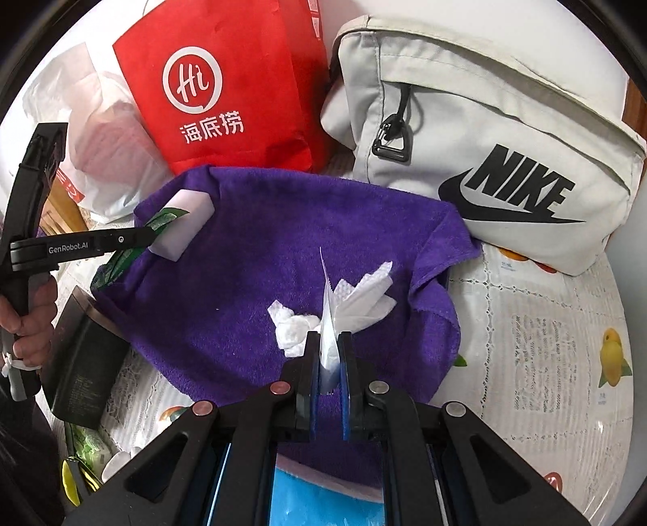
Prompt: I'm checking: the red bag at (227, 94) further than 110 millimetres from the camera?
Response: yes

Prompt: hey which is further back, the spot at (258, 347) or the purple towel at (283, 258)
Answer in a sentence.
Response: The farther one is the purple towel at (283, 258).

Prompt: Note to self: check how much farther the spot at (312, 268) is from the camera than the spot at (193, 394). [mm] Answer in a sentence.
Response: The gap is 71 millimetres.

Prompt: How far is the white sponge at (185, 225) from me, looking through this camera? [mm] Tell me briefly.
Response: Approximately 218 millimetres.

